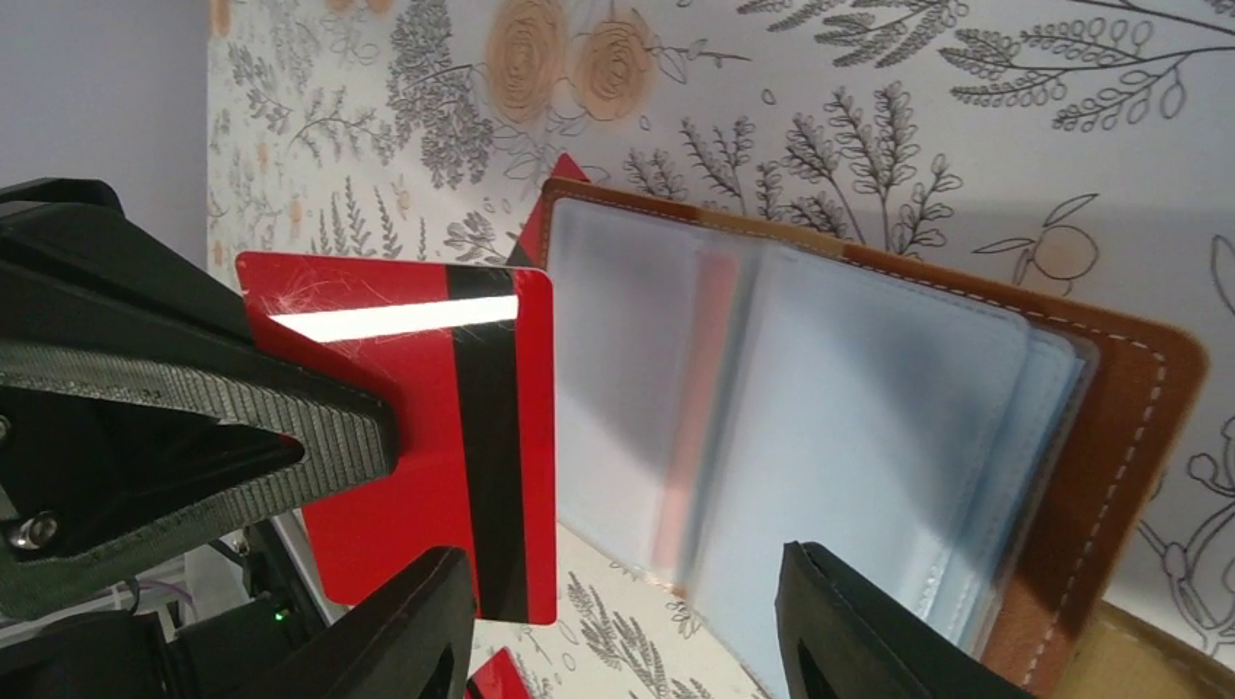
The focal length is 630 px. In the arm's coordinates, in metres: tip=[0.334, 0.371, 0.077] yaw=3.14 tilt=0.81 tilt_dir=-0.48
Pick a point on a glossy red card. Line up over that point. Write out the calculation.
Glossy red card: pixel (430, 334)
Spot straight below the gripper: (796, 497)
Error right in the image: about -0.037 m
Error up in the image: about 0.036 m
Image right, in the arm's axes = (cos(yaw), sin(yaw)) = (cos(3.14), sin(3.14)) = (-1.000, 0.002)
Image up, in the arm's axes = (-sin(yaw), cos(yaw)) = (-0.002, -1.000)
Move = error right * image right + error up * image up = -0.037 * (-1.000, 0.002) + 0.036 * (-0.002, -1.000) = (0.037, -0.036) m
New position = tip + move = (0.334, 0.371) + (0.037, -0.036) = (0.371, 0.335) m
Distance to move = sqrt(0.037^2 + (-0.036)^2) = 0.052 m
Lined up to begin with (within 0.02 m)? 0.052 >= 0.02, so no
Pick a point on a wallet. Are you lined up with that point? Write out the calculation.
Wallet: pixel (842, 396)
Spot straight below the gripper: (796, 497)
Error right in the image: about 0.009 m
Error up in the image: about 0.022 m
Image right, in the arm's axes = (cos(yaw), sin(yaw)) = (cos(3.14), sin(3.14)) = (-1.000, 0.002)
Image up, in the arm's axes = (-sin(yaw), cos(yaw)) = (-0.002, -1.000)
Move = error right * image right + error up * image up = 0.009 * (-1.000, 0.002) + 0.022 * (-0.002, -1.000) = (-0.009, -0.022) m
New position = tip + move = (0.334, 0.371) + (-0.009, -0.022) = (0.325, 0.349) m
Distance to move = sqrt((-0.009)^2 + (-0.022)^2) = 0.024 m
Lined up (within 0.02 m)? 0.024 >= 0.02, so no
